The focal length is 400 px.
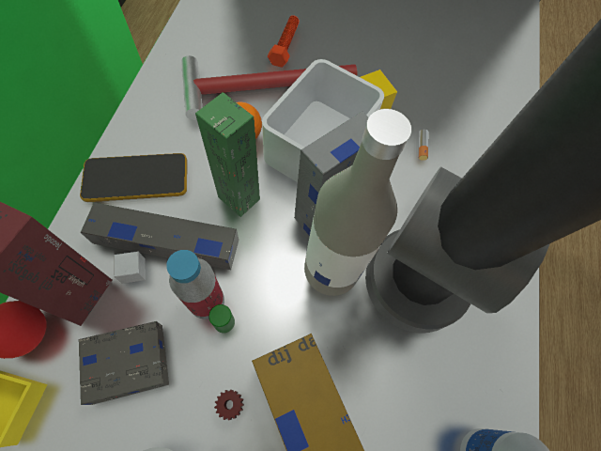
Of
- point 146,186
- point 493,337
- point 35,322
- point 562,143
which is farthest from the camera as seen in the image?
point 146,186

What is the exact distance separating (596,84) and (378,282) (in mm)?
362

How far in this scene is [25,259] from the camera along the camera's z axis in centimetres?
36.0

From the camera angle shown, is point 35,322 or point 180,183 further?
point 180,183

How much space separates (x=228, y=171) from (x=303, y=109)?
9.14 inches

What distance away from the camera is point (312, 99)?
64.7 cm

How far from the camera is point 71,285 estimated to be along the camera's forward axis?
1.443 ft

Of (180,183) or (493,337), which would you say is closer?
(493,337)

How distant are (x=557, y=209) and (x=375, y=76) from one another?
18.10 inches

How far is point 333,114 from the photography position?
0.648 m

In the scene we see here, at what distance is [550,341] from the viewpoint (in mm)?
1158

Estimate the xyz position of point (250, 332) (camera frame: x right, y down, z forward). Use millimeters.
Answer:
(-63, 134, 501)

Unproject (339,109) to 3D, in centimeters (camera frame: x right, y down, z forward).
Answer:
(6.3, -18.7, 64.4)

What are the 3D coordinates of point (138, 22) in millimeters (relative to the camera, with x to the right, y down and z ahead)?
(-646, -811, 1594)

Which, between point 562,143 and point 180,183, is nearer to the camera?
point 562,143

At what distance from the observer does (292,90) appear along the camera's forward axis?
0.558 meters

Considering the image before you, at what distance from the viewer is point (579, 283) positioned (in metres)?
1.238

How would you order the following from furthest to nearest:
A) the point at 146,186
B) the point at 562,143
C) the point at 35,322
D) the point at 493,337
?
the point at 146,186 > the point at 493,337 > the point at 35,322 > the point at 562,143

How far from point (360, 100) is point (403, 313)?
31.9 centimetres

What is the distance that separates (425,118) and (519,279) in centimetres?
38.6

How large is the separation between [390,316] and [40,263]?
0.384m

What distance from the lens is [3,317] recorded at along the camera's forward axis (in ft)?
1.430

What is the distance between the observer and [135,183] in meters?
0.569
